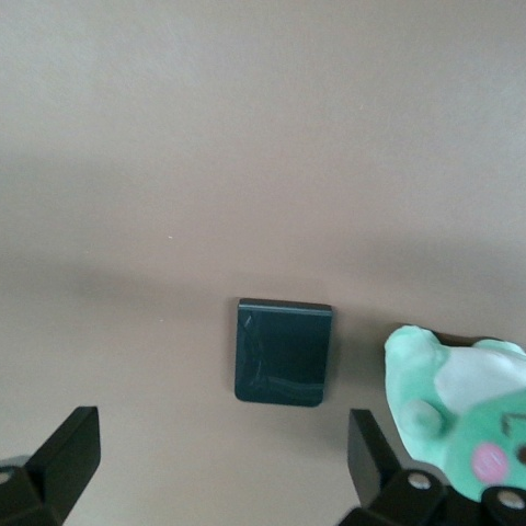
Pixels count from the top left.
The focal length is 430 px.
- If the photo were cut vertically halfway between the pale green plush toy and the phone, would the phone be on the left or right piece?
- left
- If the image were flipped horizontally, which would be further left, the pale green plush toy or the phone?
- the pale green plush toy
- If you moved straight from the lens to each object at the same pace, which trip, to the pale green plush toy or the phone, would be quicker?
- the pale green plush toy
